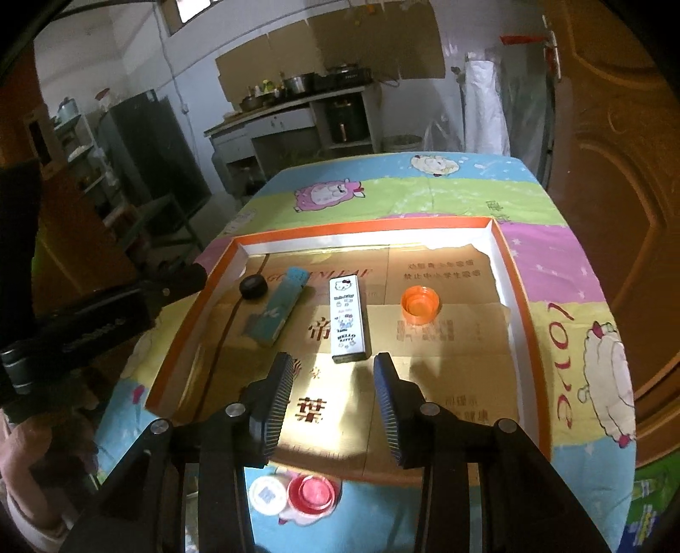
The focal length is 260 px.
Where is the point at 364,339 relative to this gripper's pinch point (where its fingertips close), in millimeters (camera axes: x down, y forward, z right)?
(-2, 60, 20)

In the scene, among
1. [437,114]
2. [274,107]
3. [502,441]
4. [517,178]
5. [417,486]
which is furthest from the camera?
[437,114]

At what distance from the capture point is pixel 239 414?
7.4 centimetres

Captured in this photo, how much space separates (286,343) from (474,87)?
1.338 m

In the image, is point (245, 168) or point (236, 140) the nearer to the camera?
point (236, 140)

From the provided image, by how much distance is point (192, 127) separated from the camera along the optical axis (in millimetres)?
2007

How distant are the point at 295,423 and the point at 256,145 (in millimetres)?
1878

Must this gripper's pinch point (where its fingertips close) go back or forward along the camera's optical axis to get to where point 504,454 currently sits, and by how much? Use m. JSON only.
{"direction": "back", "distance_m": 0.077}

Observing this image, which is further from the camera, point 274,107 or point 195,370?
point 274,107

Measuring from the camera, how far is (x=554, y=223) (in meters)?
0.242

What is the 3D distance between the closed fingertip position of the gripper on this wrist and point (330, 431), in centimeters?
6.8

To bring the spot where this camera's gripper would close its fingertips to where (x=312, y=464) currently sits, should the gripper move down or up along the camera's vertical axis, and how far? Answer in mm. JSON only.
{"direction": "down", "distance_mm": 79}

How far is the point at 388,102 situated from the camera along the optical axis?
4.910 ft

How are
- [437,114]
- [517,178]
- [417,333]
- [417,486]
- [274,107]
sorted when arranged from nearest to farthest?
[417,486], [417,333], [517,178], [274,107], [437,114]

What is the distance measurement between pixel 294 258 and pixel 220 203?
248.6cm

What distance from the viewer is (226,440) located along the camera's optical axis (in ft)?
0.206

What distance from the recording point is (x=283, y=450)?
0.518 feet

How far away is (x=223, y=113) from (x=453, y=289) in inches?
102.14

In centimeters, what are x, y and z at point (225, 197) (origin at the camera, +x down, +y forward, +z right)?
(-98.5, 245.5, -114.5)

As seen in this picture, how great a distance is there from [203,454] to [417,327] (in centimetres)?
17.4

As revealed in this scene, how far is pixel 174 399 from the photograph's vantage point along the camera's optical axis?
0.198m

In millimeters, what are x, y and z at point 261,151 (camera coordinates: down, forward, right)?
(-999, 1638, -525)

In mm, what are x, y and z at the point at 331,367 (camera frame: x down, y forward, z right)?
(57, 193, -3)

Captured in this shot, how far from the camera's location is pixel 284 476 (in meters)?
0.140

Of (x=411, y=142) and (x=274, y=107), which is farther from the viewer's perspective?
(x=411, y=142)

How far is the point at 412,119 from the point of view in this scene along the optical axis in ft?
5.076

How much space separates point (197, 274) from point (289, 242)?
155 mm
